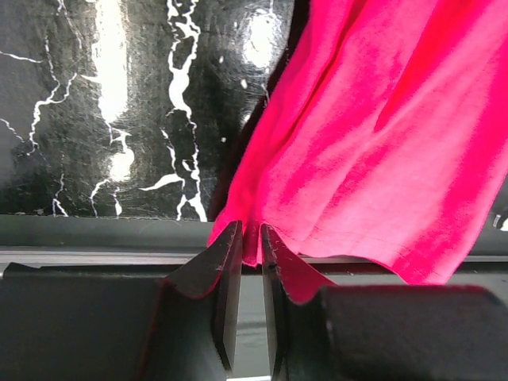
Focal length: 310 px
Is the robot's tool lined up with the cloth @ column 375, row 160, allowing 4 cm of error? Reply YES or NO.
NO.
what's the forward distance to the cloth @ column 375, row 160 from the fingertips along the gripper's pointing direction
4.2 cm.
